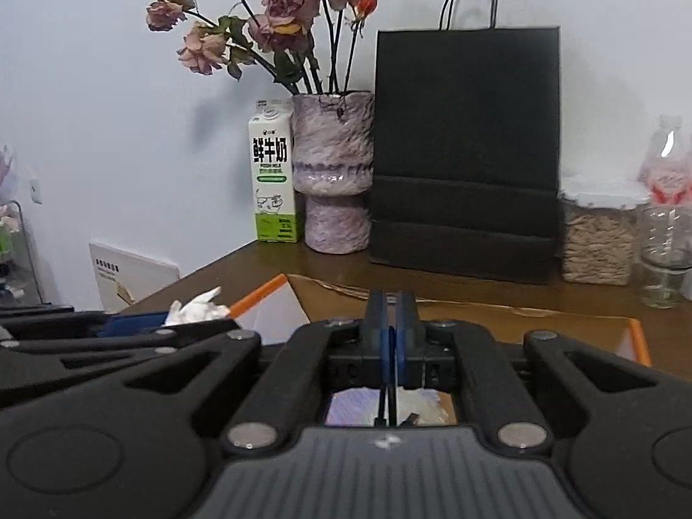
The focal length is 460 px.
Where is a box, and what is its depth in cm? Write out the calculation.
Pixel: (270, 128)
Edges: (267, 101), (280, 241)
Size in the image = sqrt((280 - 267)^2 + (241 - 101)^2) = 141 px
Physical size ≈ 23.5 cm
Depth = focal length * physical size / size in the image = 460 * 23.5 / 141 = 76.7 cm
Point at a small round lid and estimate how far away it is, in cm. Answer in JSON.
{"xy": [623, 195], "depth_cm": 53.1}
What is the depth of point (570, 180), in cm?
62.6
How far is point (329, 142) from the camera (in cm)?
65.7
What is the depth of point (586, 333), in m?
0.355
